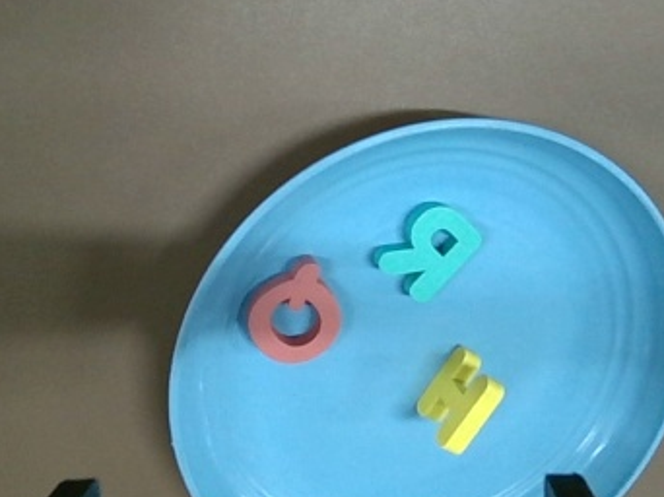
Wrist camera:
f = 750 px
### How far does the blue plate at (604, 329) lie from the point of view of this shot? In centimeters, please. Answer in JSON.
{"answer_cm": 29.0}

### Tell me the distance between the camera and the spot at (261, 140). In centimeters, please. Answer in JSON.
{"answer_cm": 25.0}

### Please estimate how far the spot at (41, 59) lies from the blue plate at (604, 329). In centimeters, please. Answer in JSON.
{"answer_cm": 22.3}

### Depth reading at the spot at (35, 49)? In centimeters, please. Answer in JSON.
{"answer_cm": 22.9}

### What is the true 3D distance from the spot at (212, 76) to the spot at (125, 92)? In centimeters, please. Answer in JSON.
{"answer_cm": 2.7}

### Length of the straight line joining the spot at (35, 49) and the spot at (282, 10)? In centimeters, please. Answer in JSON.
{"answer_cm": 7.6}

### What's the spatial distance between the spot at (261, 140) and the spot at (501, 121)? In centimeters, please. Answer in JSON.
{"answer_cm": 7.9}

